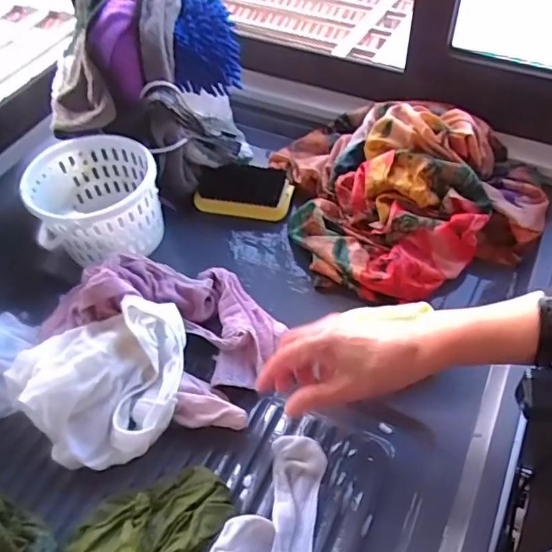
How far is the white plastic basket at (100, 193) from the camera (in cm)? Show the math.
Opposite edges: (22, 201), (160, 201)
Actual span ≈ 15.7 cm
Span in pixels = 160 - 22 = 138 px
Focal length ≈ 520 px
Distance = focal length × actual span / span in pixels = 520 × 15.7 / 138 = 59.2 cm
